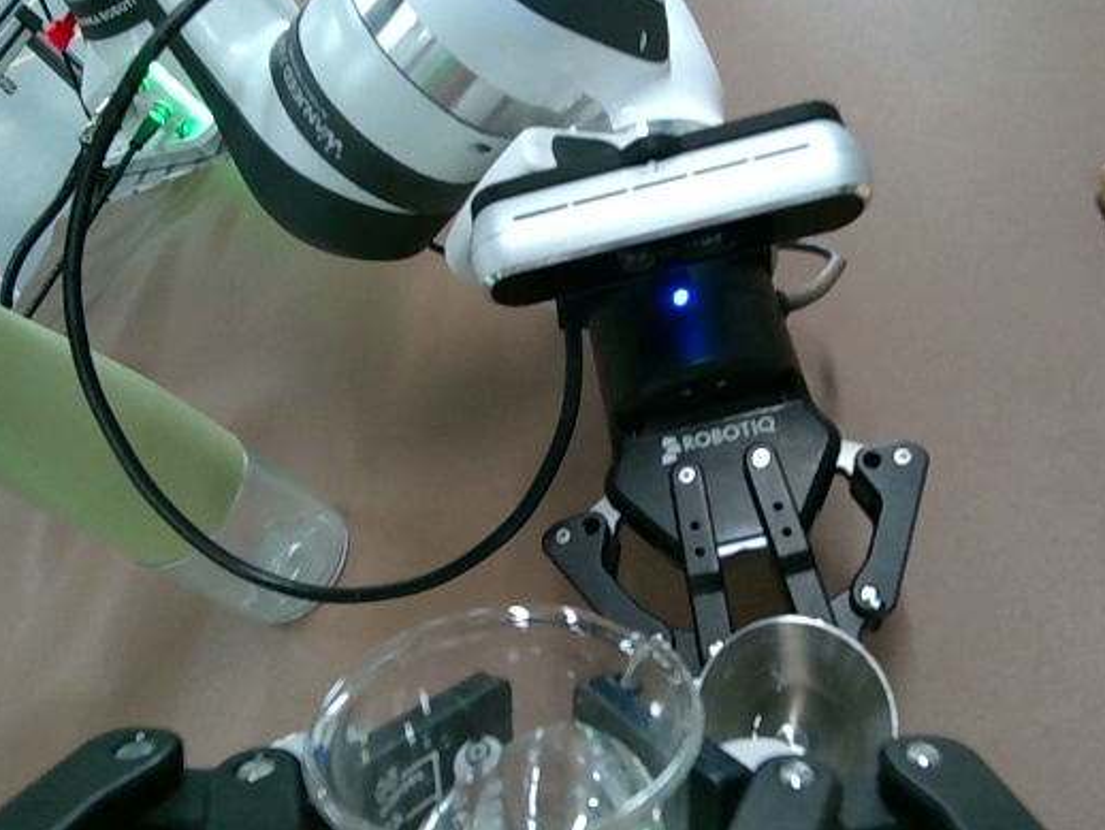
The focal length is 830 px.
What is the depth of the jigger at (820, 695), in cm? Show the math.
Real size ≈ 4.6 cm
Edges: (709, 663), (897, 718)
Size in pixels = sqrt((897 - 709)^2 + (718 - 663)^2) = 196 px
Distance = focal length * real size / size in pixels = 830 * 4.6 / 196 = 19.5 cm
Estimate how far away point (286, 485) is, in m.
0.424
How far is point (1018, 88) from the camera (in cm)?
45.6
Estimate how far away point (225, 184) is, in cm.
74.8
